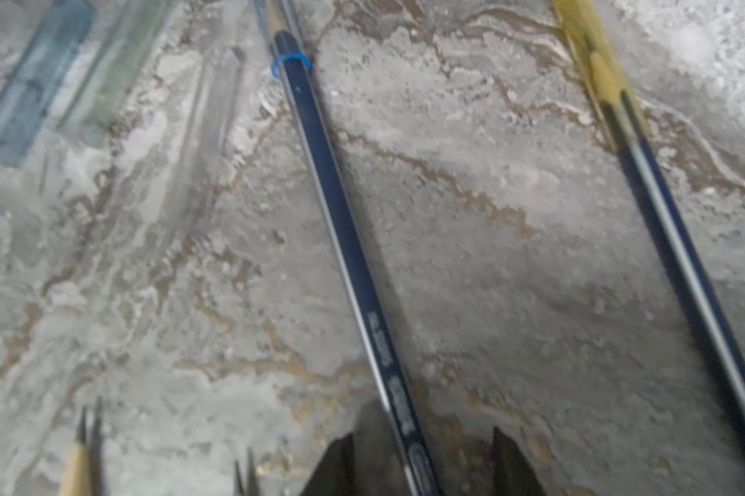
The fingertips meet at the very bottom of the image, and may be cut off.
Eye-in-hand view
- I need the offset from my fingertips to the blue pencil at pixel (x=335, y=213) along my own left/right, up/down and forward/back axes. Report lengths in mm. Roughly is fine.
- 23 millimetres to the left / 39 millimetres up / 36 millimetres forward
